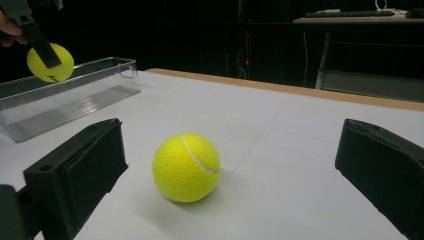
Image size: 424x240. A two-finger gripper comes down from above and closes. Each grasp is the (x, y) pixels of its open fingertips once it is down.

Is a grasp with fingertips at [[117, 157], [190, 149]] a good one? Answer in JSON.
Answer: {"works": false, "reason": "slips"}

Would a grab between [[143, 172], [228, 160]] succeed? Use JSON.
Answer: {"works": true}

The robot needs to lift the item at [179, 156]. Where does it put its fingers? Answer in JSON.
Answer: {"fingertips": [[146, 170], [229, 167]]}

